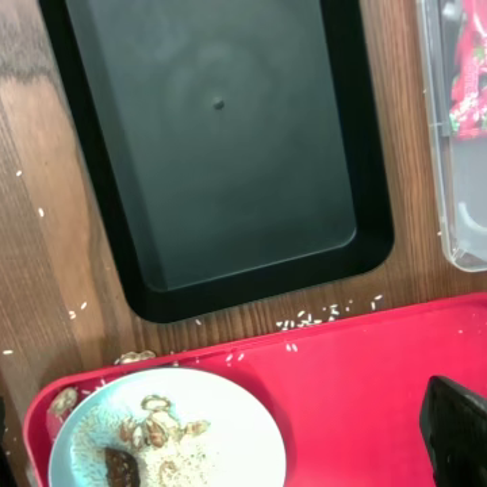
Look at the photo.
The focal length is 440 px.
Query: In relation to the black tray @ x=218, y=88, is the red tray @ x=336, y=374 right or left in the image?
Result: Right
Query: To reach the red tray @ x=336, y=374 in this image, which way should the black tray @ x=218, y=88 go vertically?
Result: Down
